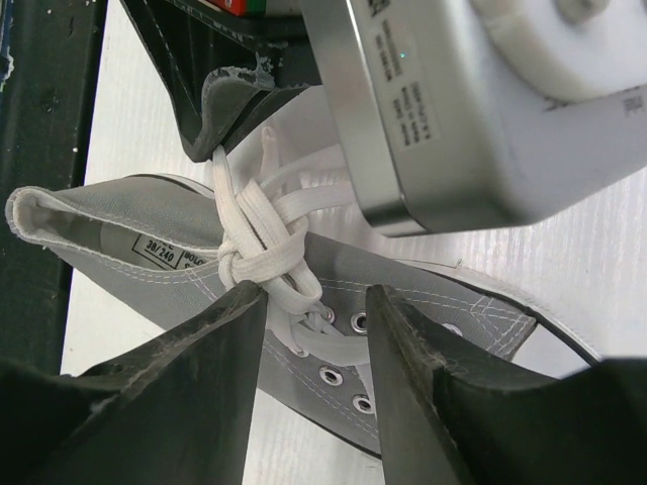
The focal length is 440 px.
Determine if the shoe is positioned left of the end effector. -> yep
